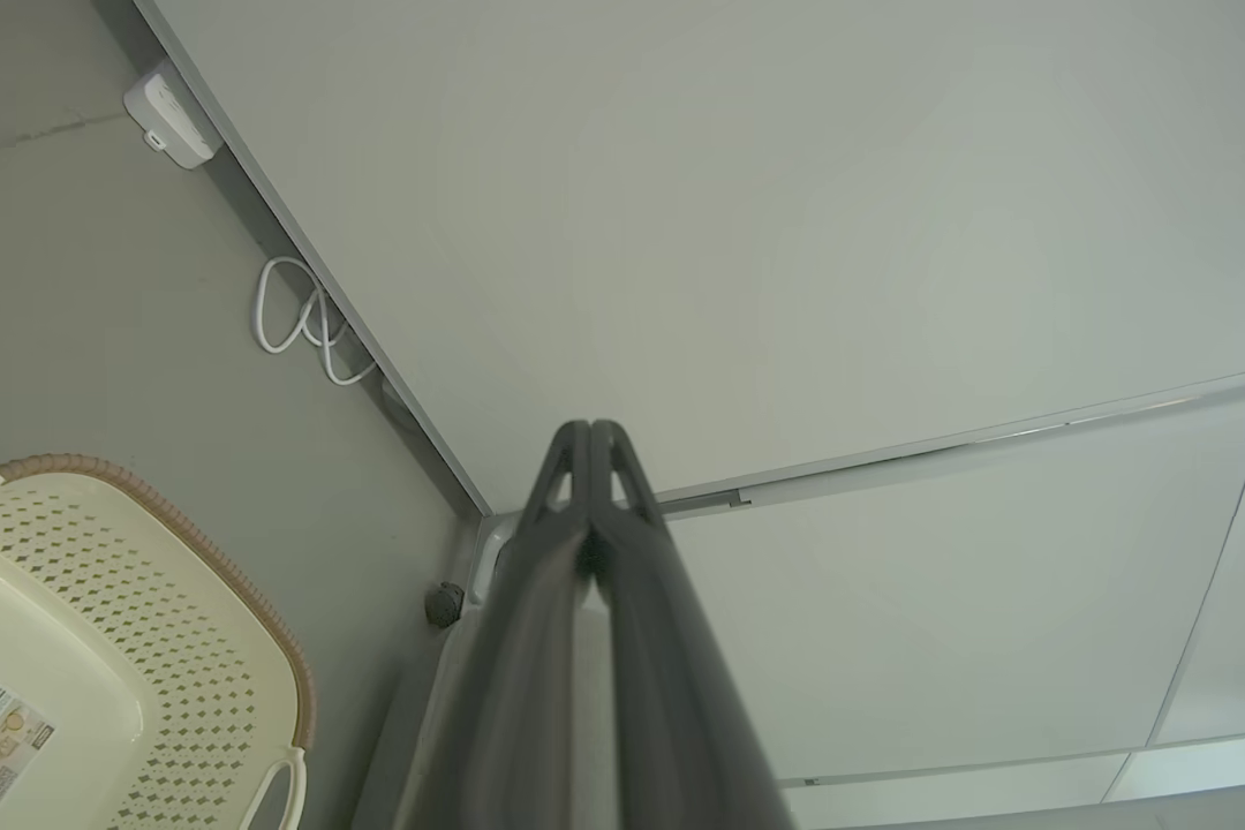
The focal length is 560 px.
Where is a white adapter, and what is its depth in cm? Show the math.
Position in the image: (163, 105)
Endpoints: (144, 137), (197, 102)
Apparent size = sqrt((197 - 144)^2 + (137 - 102)^2) = 64 px
Actual size: about 6.9 cm
Distance from the camera = focal length * actual size / apparent size = 560 * 6.9 / 64 = 60.4 cm
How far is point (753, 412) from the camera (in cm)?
80.5
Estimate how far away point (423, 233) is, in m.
0.675
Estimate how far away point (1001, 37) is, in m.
0.526
